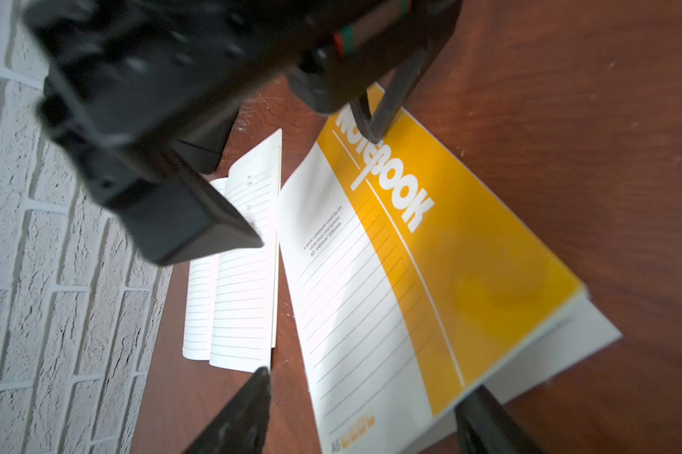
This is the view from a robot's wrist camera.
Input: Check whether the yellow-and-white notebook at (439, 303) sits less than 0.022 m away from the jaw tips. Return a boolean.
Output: False
